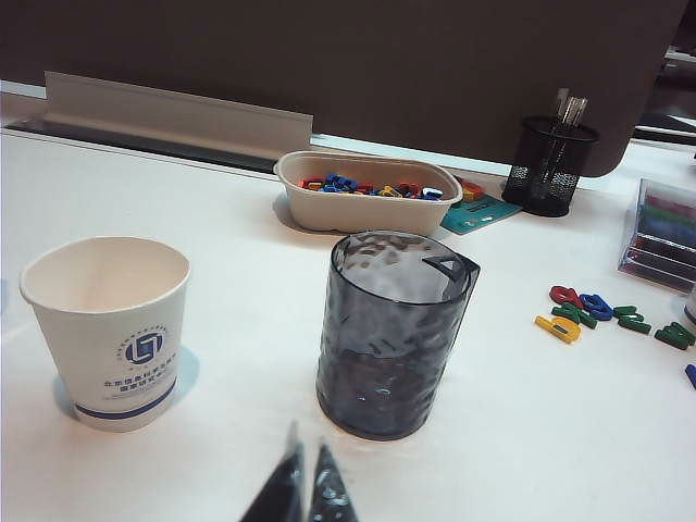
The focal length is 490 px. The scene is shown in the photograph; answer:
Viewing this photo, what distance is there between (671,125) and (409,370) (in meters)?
1.080

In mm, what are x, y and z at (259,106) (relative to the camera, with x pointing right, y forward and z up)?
(-131, 683, 211)

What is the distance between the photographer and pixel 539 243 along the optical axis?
0.531 m

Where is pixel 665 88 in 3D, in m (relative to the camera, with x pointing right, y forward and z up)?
(0.588, 0.939, 0.324)

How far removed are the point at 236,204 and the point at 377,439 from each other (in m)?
0.315

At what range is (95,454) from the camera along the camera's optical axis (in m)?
0.250

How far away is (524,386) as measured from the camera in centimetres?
33.5

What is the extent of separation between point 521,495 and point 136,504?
0.192m

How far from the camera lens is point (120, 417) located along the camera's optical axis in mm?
256

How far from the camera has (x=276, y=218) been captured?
1.641 feet

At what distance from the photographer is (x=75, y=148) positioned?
1.920 ft

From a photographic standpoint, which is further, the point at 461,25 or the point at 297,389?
the point at 461,25

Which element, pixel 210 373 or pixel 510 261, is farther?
pixel 510 261

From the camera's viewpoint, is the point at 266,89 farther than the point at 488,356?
Yes

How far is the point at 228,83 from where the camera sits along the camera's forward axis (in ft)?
2.202

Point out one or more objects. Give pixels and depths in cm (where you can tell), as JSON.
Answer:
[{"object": "beige tray", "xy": [365, 193]}, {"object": "small red curved letter", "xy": [564, 295], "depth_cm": 43.9}, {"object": "dark tumbler", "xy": [394, 332], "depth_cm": 24.0}, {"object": "black mesh pen holder", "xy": [549, 164]}]

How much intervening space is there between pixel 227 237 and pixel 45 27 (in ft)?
1.536

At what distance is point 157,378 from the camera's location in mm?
257
